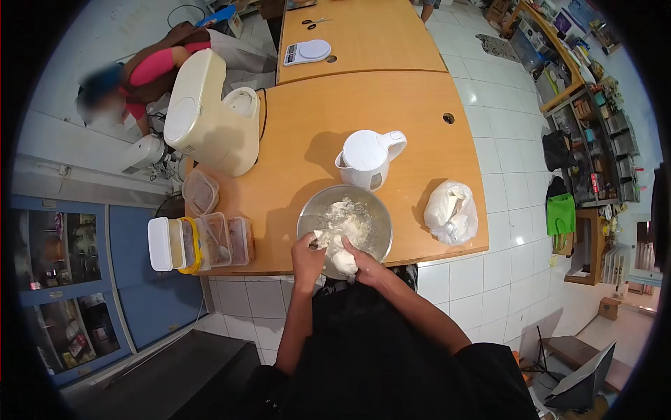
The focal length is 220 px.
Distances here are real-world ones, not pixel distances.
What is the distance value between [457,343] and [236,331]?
171.2cm

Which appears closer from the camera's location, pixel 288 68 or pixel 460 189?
pixel 460 189

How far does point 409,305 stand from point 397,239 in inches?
11.70

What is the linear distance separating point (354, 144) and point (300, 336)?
44.3 centimetres

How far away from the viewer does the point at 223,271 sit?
69.8cm

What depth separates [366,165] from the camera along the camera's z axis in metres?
0.490

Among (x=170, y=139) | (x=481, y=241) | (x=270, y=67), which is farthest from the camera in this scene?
(x=270, y=67)

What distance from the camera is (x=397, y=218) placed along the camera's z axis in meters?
0.688

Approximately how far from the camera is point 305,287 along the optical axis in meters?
0.414

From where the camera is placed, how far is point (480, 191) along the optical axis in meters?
0.649

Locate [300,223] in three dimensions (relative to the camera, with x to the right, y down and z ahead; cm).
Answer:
(-11.2, 1.6, 61.0)

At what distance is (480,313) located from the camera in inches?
50.25

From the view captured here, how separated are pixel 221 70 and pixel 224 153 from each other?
25.9cm

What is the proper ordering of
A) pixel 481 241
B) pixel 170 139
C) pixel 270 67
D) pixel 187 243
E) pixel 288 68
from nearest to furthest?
pixel 170 139 < pixel 187 243 < pixel 481 241 < pixel 288 68 < pixel 270 67

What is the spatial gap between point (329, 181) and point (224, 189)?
40.6cm

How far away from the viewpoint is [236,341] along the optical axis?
1436 millimetres

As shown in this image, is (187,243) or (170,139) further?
(187,243)

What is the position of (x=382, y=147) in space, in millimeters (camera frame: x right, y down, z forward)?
(99, -165, 478)

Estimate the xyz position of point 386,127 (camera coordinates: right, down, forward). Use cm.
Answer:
(16.4, -31.9, 69.6)

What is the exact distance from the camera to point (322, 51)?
26.81 inches

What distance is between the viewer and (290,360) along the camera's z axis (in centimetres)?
35.7

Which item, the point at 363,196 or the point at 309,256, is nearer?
the point at 309,256

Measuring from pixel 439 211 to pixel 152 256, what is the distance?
875 mm
